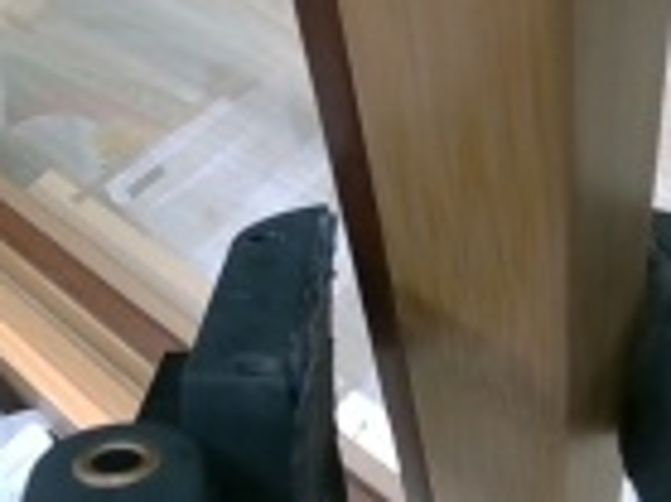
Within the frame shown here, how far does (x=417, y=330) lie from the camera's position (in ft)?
0.294

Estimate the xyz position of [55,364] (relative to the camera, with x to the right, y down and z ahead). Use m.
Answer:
(-0.056, 0.022, 0.213)

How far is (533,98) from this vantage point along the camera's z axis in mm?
61

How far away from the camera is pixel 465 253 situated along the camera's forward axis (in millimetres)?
76

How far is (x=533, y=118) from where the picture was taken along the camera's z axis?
0.062 m

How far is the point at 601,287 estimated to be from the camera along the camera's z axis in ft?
0.247

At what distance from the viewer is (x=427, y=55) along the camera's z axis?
0.064 meters

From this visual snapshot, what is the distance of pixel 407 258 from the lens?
0.082 m

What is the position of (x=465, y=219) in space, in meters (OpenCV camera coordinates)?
(0.009, -0.002, 0.073)

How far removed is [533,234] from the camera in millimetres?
69

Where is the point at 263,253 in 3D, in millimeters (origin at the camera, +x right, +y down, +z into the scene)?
(-5, 0, 81)

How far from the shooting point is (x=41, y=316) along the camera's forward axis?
22.2 cm
